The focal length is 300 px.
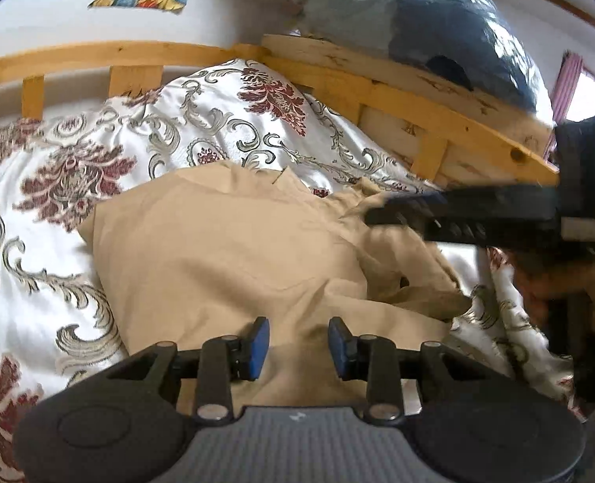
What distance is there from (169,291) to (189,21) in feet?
2.304

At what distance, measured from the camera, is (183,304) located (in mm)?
152

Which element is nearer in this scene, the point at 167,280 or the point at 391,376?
the point at 391,376

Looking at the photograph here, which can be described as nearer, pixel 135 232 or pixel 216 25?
pixel 135 232

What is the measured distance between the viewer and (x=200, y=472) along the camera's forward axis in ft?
0.126

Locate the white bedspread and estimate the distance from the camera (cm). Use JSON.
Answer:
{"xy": [59, 179], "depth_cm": 27.3}

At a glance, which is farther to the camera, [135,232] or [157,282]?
[135,232]

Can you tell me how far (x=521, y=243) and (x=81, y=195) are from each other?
0.408 metres

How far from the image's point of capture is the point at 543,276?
5.02 inches

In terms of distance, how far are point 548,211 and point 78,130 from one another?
1.907 ft

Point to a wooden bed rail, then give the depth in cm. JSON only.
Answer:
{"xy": [395, 86], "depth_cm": 49.1}

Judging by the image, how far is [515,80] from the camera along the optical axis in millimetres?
317

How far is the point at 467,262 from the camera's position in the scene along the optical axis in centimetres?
31.7

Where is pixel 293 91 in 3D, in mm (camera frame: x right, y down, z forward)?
(-8, -322, 569)

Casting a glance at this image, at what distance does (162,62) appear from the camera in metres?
0.493

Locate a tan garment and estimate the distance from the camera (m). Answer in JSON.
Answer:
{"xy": [225, 259], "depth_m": 0.168}

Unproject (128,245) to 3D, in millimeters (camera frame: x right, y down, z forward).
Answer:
(-119, 2, 181)

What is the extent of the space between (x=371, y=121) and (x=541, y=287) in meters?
0.497

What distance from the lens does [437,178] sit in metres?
0.502

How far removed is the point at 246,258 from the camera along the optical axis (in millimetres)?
173
